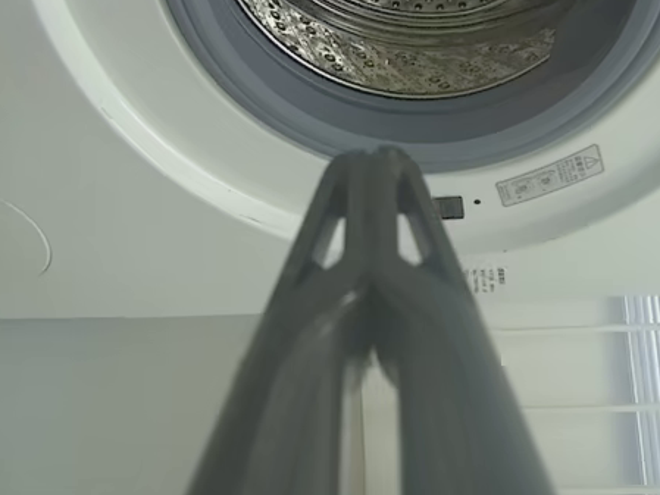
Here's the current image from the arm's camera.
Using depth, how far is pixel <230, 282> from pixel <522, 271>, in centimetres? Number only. 24.7
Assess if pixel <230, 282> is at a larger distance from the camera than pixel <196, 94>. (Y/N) Y
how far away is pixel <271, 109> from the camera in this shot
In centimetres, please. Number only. 53.1
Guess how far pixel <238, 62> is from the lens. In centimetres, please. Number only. 50.6
